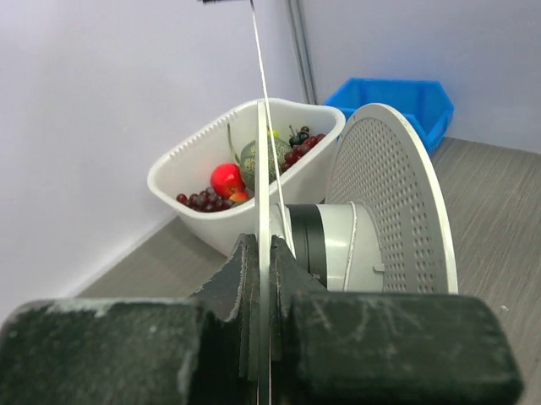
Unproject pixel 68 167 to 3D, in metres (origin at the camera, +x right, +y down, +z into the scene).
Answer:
(-0.367, -0.067, 0.595)

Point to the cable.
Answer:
(259,52)

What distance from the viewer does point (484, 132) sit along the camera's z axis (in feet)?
2.256

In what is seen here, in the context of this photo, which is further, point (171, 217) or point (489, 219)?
point (171, 217)

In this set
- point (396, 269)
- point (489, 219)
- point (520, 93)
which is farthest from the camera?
point (520, 93)

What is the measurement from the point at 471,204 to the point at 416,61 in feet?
1.133

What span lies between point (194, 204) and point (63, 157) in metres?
0.244

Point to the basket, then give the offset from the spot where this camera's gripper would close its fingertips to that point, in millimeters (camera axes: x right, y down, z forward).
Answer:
(186, 164), offset (-171, -99, 533)

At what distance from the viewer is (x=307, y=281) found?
0.093 m

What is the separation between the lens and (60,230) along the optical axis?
0.620 metres

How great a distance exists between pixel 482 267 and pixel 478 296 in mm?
52

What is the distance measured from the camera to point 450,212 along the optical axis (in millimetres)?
564

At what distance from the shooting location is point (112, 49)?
585 mm

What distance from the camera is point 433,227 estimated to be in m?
0.124

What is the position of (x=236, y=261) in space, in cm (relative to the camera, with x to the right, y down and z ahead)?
(-1.2, 1.9, 11.0)

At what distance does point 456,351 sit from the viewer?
0.031m

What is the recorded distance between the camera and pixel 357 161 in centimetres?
20.5

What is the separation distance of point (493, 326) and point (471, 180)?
673mm

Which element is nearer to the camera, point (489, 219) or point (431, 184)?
point (431, 184)

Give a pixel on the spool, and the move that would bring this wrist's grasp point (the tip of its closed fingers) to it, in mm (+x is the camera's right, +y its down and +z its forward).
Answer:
(389,194), offset (62, -23, 14)
